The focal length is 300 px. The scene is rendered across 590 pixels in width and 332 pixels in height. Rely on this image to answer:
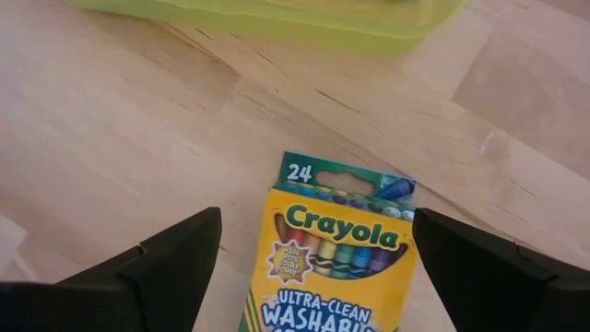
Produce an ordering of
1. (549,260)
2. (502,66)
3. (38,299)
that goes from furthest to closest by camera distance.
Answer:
(502,66) > (549,260) > (38,299)

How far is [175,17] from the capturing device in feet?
0.56

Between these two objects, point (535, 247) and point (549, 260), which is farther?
point (535, 247)

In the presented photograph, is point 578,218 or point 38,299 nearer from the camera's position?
point 38,299

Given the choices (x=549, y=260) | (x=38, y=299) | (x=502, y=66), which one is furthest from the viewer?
(x=502, y=66)

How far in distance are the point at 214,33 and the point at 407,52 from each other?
10.9 cm

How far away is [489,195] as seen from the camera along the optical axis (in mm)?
167

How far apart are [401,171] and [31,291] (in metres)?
0.16

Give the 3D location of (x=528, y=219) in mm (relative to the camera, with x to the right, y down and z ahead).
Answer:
(133, 29, 167)

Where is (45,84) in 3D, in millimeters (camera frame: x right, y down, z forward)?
(-147, -50, 175)

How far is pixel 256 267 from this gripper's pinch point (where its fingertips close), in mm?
52

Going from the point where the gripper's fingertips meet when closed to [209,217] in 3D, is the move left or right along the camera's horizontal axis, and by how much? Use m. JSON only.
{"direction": "left", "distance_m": 0.037}

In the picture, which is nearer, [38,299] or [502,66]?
[38,299]

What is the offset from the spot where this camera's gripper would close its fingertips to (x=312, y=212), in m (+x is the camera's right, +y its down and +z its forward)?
(-0.002, 0.002, 0.028)

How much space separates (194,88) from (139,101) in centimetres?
3.3

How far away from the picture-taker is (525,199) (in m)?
0.17

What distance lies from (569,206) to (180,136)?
22.4cm

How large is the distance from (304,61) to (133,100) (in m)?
0.10

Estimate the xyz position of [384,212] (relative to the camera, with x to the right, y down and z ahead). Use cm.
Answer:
(4.2, 2.0, 13.6)

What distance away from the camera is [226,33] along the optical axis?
0.17 m

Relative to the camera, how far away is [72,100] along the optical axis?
174mm

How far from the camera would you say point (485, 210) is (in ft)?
0.55

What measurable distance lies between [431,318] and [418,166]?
3.39 inches

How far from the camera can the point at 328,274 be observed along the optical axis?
5.50 inches

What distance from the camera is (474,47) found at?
0.16 metres

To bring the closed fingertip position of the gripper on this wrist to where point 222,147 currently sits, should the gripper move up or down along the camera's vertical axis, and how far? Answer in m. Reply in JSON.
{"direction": "up", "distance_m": 0.030}

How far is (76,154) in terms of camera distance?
0.17 metres
